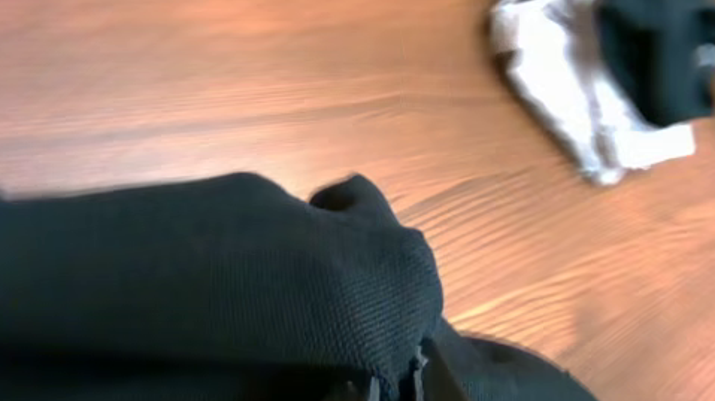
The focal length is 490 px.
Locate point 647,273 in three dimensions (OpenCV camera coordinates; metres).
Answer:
(0.362, 0.092, 0.575)

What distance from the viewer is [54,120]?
13.50 inches

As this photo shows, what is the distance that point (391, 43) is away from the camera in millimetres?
508

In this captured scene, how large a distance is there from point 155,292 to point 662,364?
1.950 ft

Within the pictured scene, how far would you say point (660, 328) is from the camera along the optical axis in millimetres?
554

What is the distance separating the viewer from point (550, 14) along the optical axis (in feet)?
1.766

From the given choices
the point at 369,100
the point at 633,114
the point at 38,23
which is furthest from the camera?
the point at 633,114

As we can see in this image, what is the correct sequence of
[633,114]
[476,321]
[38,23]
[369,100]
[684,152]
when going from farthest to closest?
[684,152]
[633,114]
[369,100]
[476,321]
[38,23]

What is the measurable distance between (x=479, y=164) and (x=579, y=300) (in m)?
0.184

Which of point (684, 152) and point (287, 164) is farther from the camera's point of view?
point (684, 152)

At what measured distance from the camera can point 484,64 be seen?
1.859 feet

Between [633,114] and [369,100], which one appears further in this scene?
[633,114]

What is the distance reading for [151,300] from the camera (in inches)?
5.24

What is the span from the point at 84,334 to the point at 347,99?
0.352m

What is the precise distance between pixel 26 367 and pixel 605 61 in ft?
1.812

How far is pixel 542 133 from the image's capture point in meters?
0.573

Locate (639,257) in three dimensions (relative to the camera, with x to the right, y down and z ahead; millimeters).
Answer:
(355, 72, 580)

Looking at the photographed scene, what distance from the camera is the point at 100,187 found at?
1.124ft

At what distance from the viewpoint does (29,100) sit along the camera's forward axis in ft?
1.116

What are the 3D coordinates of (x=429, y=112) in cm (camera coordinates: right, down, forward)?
(7.5, -9.2, 50.1)

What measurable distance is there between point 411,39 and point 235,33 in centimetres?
19.3

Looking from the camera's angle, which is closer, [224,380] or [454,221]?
[224,380]

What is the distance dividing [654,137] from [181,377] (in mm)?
583
